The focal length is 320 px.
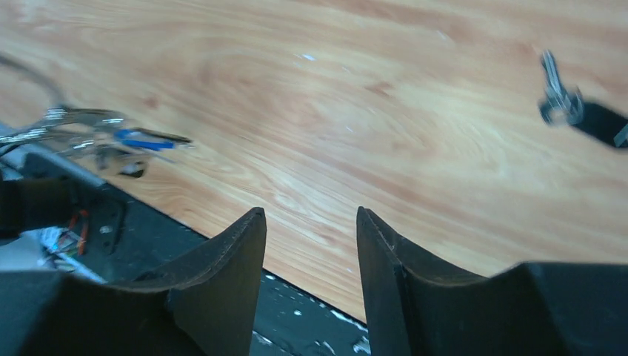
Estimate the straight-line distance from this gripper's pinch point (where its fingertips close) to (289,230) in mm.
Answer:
168

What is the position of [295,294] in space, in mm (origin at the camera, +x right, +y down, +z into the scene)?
(-15, 116, 312)

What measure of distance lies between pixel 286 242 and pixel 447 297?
277mm

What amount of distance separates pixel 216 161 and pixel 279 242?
0.11 meters

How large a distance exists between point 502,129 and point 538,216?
0.235 feet

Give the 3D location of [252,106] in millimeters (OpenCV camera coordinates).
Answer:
(-60, -71, 323)

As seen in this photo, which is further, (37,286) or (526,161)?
(526,161)

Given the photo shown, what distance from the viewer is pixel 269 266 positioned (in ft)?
1.06

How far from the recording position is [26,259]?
45.4cm

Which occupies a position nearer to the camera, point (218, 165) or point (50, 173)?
point (218, 165)

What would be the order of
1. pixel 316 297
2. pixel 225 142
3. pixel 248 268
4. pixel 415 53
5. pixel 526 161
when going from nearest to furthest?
1. pixel 248 268
2. pixel 526 161
3. pixel 415 53
4. pixel 316 297
5. pixel 225 142

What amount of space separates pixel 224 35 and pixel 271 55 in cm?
6.2

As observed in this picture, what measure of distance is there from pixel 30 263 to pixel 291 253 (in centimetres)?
40.8

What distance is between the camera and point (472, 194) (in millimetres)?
255

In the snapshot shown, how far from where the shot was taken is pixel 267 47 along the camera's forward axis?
0.31 meters

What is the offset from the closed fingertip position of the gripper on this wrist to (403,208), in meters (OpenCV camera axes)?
(0.086, 0.009, 0.125)

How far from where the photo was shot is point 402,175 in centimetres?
27.3

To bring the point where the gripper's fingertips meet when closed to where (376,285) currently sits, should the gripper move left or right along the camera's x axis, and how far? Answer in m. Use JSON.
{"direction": "right", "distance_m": 0.026}

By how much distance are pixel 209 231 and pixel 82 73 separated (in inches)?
10.88

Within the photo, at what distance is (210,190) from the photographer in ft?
1.13

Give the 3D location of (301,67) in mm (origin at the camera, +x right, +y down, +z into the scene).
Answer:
(-9, -103, 302)

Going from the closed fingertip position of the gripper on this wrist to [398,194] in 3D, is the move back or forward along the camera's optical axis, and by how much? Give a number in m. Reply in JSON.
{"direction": "forward", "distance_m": 0.126}

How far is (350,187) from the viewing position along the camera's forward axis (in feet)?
0.95

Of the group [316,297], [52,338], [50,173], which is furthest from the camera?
[50,173]

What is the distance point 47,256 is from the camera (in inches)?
17.48

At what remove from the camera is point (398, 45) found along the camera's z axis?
27.0 centimetres

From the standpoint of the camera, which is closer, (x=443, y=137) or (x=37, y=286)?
(x=37, y=286)
